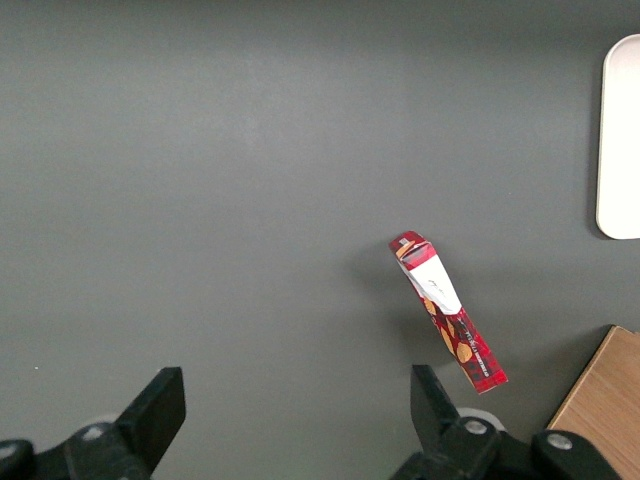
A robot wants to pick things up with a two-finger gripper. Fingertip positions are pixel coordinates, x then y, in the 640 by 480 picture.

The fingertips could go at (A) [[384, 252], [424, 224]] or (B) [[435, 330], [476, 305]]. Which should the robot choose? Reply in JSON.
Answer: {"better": "B", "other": "slips"}

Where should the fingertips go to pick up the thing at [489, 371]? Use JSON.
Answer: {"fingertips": [[430, 329], [475, 295]]}

